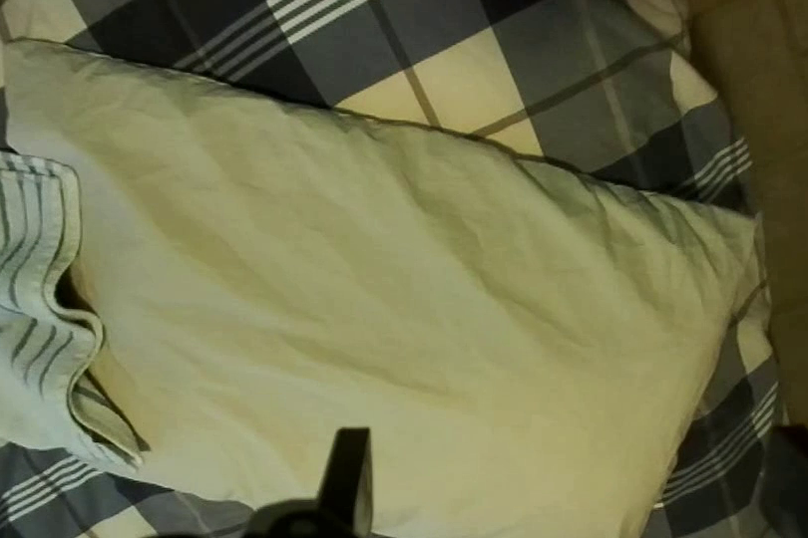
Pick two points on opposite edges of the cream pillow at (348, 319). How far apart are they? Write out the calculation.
Actual span: about 60.1 cm
Endpoints: (77, 258), (697, 398)
Apparent span = sqrt((697 - 77)^2 + (398 - 258)^2) = 636 px
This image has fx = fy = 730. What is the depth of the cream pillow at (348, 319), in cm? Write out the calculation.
Depth = focal length * actual span / apparent span = 730 * 60.1 / 636 = 69.0 cm
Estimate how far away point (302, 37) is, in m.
0.620
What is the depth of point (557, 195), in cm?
64.8
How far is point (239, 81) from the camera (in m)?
0.639
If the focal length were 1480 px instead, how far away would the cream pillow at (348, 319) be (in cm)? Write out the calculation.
Depth = focal length * actual span / apparent span = 1480 * 60.1 / 636 = 139.9 cm
